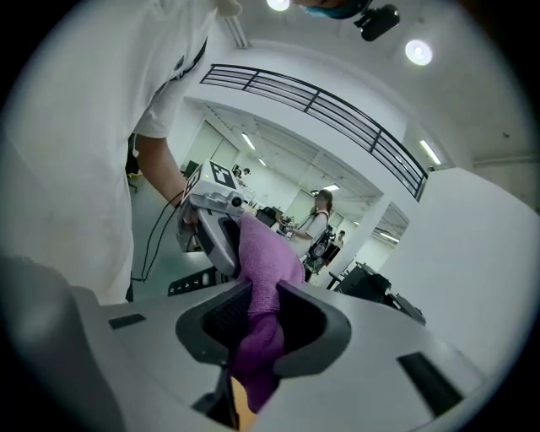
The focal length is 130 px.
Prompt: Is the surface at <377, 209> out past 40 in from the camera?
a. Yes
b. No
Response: a. Yes

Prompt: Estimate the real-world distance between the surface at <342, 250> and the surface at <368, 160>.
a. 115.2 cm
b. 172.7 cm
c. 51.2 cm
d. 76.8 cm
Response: b. 172.7 cm

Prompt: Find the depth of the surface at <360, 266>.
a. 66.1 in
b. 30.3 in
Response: a. 66.1 in

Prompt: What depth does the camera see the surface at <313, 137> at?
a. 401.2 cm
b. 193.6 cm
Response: b. 193.6 cm

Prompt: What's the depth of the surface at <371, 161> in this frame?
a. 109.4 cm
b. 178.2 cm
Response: b. 178.2 cm

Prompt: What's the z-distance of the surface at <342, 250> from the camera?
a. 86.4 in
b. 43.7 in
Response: a. 86.4 in

